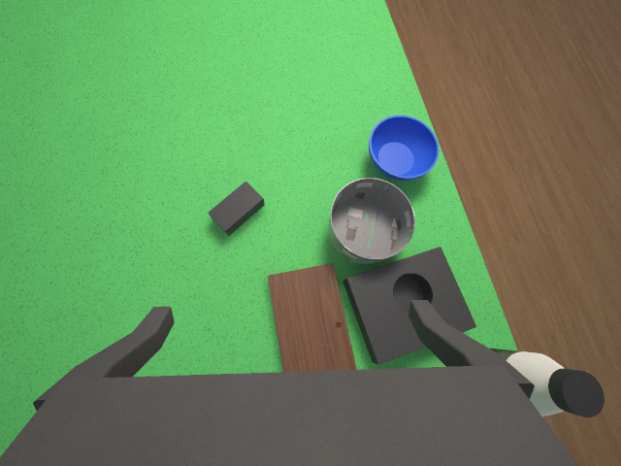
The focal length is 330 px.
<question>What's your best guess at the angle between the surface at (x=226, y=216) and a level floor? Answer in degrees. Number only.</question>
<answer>0</answer>
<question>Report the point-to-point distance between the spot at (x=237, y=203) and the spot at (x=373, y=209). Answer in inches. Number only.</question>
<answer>6.3</answer>
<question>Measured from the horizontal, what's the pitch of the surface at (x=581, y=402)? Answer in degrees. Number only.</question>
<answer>0</answer>
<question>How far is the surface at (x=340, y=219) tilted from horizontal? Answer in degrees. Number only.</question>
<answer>0</answer>
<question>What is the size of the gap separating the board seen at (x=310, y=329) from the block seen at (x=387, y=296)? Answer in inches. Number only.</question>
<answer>0.3</answer>
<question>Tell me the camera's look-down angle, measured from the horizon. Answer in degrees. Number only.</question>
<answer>74</answer>
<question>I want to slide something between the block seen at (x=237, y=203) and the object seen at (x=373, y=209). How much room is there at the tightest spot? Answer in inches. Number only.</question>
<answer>3.0</answer>
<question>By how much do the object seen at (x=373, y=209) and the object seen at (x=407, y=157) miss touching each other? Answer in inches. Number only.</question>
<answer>0.7</answer>
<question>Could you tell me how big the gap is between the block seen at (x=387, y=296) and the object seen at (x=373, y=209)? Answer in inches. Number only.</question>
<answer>0.2</answer>
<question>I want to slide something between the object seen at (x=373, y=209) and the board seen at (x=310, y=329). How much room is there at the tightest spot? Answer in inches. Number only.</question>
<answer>0.6</answer>
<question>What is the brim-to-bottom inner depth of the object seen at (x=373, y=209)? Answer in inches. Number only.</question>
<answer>1.7</answer>
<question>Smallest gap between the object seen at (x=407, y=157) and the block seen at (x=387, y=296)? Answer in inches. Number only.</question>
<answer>3.3</answer>
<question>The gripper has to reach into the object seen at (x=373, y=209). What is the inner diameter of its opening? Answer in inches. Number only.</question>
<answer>3.5</answer>
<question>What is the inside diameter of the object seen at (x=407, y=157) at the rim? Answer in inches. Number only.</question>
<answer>3.1</answer>
